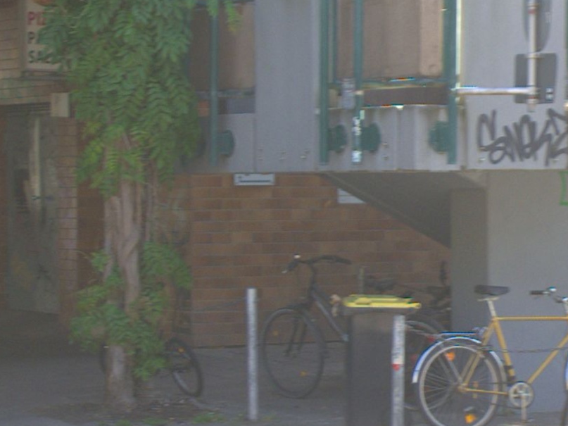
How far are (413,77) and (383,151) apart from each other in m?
0.51

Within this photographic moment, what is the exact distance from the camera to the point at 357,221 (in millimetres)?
22089

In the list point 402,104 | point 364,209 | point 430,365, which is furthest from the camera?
point 364,209

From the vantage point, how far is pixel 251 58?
1765 centimetres

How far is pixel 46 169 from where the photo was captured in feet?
82.3

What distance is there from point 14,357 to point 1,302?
12.6 ft

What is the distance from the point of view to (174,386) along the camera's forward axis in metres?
17.6

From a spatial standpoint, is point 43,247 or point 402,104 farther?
point 43,247

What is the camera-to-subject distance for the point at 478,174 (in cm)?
1557

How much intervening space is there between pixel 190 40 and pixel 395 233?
5.65 m

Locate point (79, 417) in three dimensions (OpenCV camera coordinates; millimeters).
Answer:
(-1472, 1467, 17423)

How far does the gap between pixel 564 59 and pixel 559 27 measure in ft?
1.37

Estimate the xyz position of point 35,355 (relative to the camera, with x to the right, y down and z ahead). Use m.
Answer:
(-2.24, 1.28, 21.80)

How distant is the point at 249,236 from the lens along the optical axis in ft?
70.6

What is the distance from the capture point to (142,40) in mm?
17065

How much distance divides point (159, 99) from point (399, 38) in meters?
2.07

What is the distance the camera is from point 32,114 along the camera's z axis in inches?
997

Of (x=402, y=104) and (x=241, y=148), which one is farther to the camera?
(x=402, y=104)

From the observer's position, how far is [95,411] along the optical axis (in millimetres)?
17903

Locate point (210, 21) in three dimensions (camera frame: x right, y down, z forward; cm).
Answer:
(-53, -137, 1734)

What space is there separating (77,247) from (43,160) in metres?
1.15

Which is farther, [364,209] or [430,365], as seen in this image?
[364,209]

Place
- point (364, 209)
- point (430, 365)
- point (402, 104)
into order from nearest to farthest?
point (430, 365) → point (402, 104) → point (364, 209)
